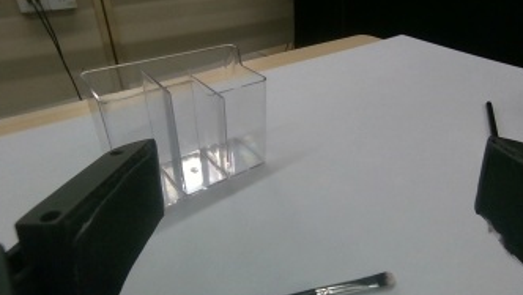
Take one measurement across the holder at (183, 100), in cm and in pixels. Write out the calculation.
Actual size ≈ 11.4 cm
Edge pixels: (169, 56), (196, 190)
Size in pixels = sqrt((196 - 169)^2 + (190 - 56)^2) = 137 px
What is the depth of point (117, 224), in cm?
7.0
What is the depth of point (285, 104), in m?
0.43
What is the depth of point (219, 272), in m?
0.22
